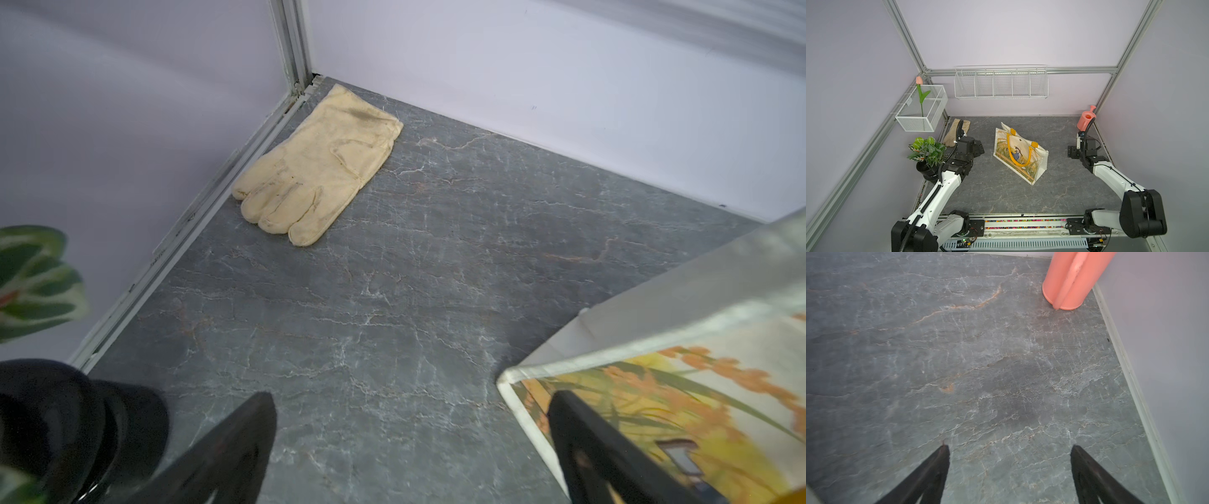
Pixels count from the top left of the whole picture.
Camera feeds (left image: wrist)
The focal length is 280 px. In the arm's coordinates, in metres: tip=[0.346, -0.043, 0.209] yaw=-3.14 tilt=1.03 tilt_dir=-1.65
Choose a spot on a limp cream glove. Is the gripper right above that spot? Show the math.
Limp cream glove: pixel (318, 174)
Spot straight below the gripper: (375, 425)
Gap right in the picture ≈ -0.092 m
Gap up in the picture ≈ 0.270 m
Picture right, in the arm's axes = (cos(yaw), sin(yaw)) = (cos(-3.14), sin(-3.14)) = (-1.000, -0.002)
Picture up, in the arm's axes = (-sin(yaw), cos(yaw)) = (0.002, -1.000)
Move = gap right · picture right + gap up · picture up = -0.092 · (-1.000, -0.002) + 0.270 · (0.002, -1.000) = (0.093, -0.270) m
Goal = tip + move = (0.346, -0.043) + (0.093, -0.270) = (0.439, -0.313) m
Length of the move = √(0.093² + (-0.270)²) = 0.286 m
Lined up (within 0.02 m)? 0.286 ≥ 0.02, so no
